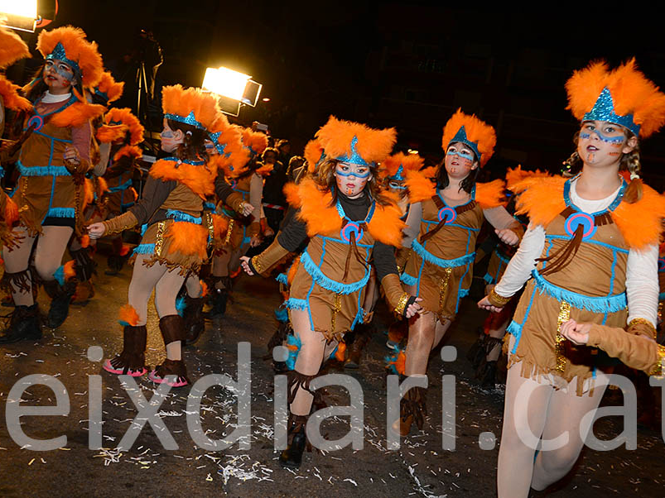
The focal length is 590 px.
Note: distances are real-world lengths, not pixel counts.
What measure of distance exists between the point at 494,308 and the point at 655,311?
1.07 meters

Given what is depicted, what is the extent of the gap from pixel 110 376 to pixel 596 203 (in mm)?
3976

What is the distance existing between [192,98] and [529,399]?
3.68m

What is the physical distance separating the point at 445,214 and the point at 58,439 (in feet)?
11.3

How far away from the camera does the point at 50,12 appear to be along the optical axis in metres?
8.37

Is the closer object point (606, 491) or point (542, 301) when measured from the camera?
point (542, 301)

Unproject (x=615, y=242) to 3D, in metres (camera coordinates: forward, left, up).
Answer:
(3.08, -1.50, 0.03)

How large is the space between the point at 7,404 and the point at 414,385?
9.85ft

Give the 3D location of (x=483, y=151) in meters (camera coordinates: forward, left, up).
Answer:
(5.17, -1.33, 0.86)

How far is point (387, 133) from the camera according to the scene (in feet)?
13.7

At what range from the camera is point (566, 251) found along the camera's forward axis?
3145mm

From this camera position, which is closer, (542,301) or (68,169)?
(542,301)

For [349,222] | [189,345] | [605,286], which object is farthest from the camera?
[189,345]

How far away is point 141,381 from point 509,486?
3.15 m

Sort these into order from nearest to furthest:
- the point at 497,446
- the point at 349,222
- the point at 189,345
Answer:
the point at 349,222
the point at 497,446
the point at 189,345

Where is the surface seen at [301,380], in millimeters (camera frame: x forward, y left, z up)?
(3986, 208, -892)

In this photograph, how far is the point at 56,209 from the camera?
18.0ft

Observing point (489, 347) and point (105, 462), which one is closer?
point (105, 462)

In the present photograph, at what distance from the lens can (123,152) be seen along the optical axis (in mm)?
8228

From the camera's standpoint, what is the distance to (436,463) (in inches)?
174

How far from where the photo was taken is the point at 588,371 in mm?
3163

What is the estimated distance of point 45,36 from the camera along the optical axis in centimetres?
538

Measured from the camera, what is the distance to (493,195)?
5.27 meters
